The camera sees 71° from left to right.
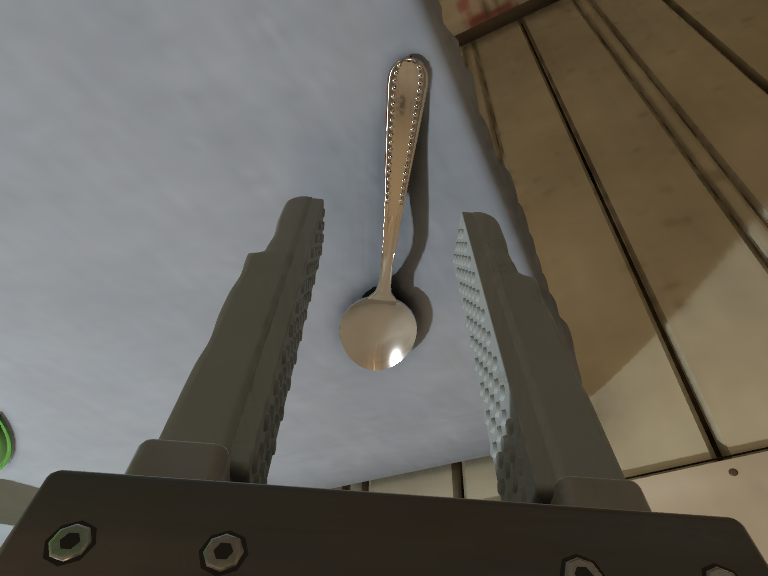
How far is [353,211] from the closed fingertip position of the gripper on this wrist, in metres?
0.069

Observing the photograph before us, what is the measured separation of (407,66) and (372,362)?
158 millimetres

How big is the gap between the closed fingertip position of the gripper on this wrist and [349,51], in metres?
0.068

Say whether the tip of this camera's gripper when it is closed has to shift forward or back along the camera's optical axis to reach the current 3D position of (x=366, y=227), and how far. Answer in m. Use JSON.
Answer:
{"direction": "forward", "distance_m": 0.071}

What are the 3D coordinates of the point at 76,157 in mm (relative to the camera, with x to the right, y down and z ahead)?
(-124, -53, 219)

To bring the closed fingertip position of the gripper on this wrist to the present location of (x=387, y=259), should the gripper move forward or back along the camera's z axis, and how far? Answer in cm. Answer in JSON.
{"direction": "forward", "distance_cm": 6.3}

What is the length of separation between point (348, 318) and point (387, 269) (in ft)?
0.154

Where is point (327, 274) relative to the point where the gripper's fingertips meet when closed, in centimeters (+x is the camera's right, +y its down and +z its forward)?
(-2.9, 1.2, 9.1)

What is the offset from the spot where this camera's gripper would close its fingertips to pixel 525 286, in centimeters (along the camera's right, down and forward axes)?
(3.1, 1.8, -4.1)

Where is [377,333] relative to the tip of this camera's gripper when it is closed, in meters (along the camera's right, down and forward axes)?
(-0.005, 0.042, 0.117)

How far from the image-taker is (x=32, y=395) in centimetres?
33.6

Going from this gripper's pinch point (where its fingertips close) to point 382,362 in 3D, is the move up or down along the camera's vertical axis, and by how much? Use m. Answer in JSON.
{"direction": "down", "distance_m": 0.058}

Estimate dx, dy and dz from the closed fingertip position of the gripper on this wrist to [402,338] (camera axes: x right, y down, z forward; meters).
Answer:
(0.008, 0.044, 0.114)

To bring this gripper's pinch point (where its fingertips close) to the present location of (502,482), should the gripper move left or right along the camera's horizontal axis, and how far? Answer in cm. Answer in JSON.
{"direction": "right", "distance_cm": 1.9}

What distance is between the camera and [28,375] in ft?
1.056

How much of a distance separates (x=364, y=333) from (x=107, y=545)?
0.754 ft

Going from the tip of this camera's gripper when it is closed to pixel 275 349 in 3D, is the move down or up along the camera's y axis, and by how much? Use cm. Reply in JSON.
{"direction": "down", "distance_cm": 2.9}

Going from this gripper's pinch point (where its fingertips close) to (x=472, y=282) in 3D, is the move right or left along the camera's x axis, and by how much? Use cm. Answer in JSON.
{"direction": "right", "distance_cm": 2.0}

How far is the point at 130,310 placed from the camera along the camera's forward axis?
11.04 inches

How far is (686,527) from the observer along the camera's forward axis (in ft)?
0.205
